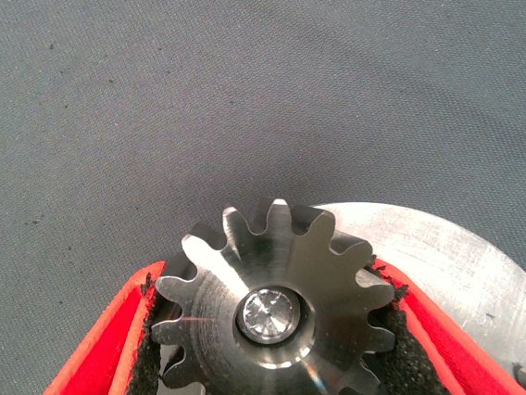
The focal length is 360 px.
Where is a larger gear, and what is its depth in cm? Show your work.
Pixel: (281, 267)
Opposite edges: (178, 303), (387, 303)
Size in pixels = 387 - 178 = 209 px
True size ≈ 4.3 cm
Depth = focal length * true size / size in pixels = 360 * 4.3 / 209 = 7.4 cm
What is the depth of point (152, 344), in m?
0.073
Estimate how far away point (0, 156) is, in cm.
10.5
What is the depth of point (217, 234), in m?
0.076
